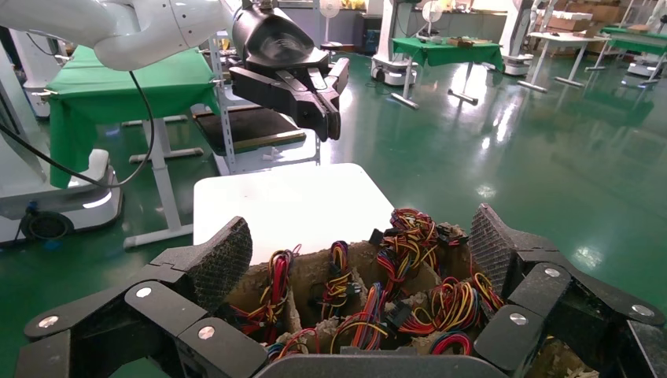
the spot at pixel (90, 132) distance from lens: 1.38 metres
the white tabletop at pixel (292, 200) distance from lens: 1.05 metres
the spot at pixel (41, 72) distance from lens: 2.92 metres
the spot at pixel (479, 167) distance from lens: 2.78 metres
